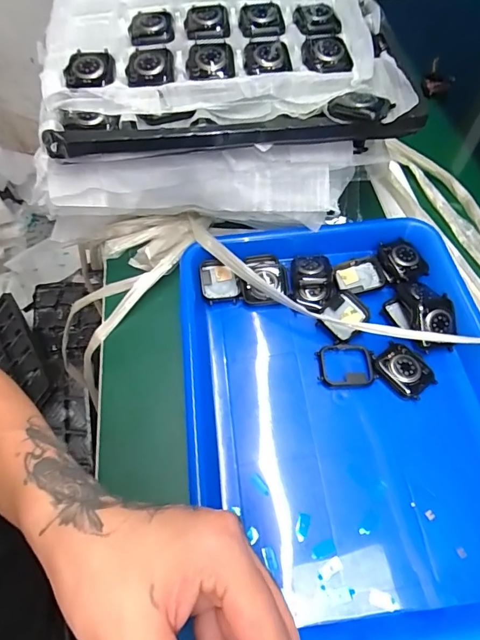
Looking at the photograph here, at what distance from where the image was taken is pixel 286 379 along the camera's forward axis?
34.7 cm

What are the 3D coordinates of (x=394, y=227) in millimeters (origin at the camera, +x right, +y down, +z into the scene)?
(149, -90, 399)

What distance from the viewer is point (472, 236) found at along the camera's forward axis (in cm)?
42.3

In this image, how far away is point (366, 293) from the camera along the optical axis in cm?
37.8

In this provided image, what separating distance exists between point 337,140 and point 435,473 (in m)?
0.27

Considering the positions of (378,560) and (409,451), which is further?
(409,451)

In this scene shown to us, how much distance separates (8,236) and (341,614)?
1.50 meters

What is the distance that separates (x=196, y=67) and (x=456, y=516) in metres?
0.39

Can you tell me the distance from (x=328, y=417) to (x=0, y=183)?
4.357ft

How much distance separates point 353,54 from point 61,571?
0.40 m

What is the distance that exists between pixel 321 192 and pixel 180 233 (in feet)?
0.46

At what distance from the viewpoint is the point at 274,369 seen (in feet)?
1.17

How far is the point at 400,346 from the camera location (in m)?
0.35

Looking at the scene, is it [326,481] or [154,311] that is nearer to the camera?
[326,481]

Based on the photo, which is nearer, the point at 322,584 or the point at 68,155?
the point at 322,584

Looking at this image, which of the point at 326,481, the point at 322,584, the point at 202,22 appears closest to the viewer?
the point at 322,584

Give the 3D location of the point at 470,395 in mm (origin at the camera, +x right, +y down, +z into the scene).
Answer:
(182, 60, 326)

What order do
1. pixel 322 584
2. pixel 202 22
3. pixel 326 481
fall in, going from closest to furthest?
pixel 322 584
pixel 326 481
pixel 202 22

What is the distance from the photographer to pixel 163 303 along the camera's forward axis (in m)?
0.41

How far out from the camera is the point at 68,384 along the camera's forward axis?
2.618 ft

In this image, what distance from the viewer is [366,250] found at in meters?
0.41

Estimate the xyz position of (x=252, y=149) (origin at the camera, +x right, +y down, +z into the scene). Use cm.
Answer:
(1.0, -14.1, 34.0)

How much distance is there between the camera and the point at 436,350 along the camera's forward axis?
350 millimetres
